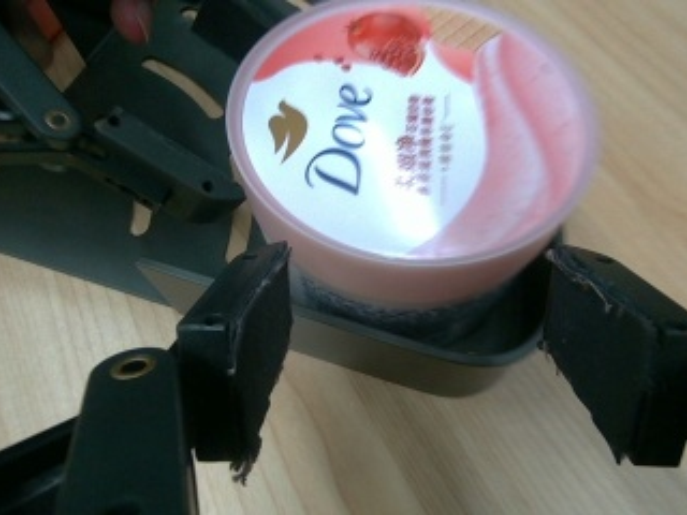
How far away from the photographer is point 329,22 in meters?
0.136

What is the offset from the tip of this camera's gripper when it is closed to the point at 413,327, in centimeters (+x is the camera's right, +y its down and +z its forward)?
(0.4, 1.3, 2.0)

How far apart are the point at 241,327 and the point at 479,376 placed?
0.289 ft

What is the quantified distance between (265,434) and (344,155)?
0.095 m

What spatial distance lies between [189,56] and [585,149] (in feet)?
0.638

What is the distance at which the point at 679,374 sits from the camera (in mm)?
63

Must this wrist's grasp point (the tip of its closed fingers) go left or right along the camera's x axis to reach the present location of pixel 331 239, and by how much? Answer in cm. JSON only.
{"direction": "left", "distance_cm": 1.8}

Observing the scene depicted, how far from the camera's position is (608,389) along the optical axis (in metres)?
0.074

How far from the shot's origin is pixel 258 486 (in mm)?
146

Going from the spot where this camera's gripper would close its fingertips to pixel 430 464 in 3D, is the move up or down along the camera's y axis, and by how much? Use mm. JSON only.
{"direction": "down", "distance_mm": 60}

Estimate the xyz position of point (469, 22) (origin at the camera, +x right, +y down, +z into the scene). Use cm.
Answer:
(3.8, -7.0, 13.7)

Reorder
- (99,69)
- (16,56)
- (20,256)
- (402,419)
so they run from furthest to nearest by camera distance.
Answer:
(99,69) → (20,256) → (402,419) → (16,56)

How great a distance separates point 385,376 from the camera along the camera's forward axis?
0.512ft

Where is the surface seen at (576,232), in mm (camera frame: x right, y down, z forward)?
(96, -10, 186)

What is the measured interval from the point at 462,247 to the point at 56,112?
0.112m

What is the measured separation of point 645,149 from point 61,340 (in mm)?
254

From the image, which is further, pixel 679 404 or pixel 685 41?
pixel 685 41

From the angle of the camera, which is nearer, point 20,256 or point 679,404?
point 679,404

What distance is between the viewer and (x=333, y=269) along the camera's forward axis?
0.110 meters

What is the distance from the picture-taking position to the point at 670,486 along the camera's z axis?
0.467 feet

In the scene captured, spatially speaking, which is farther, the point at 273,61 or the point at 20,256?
the point at 20,256

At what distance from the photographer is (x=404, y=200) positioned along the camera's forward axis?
10.8cm

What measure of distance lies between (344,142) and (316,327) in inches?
2.04

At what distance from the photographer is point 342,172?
4.40 inches

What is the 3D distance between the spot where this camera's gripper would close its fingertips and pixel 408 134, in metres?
0.038

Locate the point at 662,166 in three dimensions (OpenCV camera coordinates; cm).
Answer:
(14.5, -4.1, 20.1)

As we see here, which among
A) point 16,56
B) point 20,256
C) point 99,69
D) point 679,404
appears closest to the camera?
point 679,404
